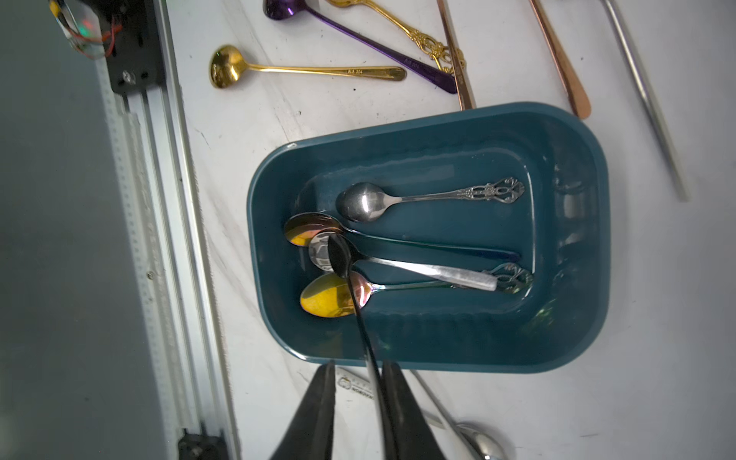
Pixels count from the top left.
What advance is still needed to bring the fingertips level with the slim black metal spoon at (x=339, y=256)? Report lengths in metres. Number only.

0.144

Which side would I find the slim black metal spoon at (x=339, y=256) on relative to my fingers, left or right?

left

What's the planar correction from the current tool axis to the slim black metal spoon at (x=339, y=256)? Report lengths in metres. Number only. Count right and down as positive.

(-0.019, 0.041)

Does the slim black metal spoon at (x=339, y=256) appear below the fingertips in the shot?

no

